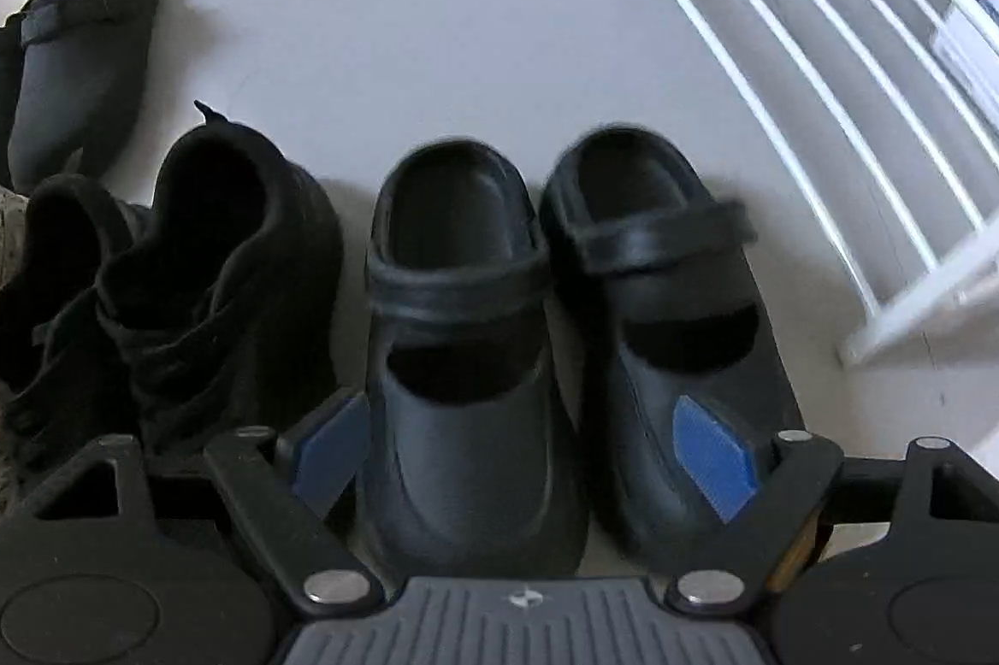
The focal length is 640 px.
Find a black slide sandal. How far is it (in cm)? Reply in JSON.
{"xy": [470, 485], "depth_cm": 26.5}
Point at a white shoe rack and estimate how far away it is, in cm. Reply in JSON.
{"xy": [969, 272], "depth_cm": 25.6}
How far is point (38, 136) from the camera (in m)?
0.375
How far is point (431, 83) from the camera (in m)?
0.466
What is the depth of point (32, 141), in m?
0.374
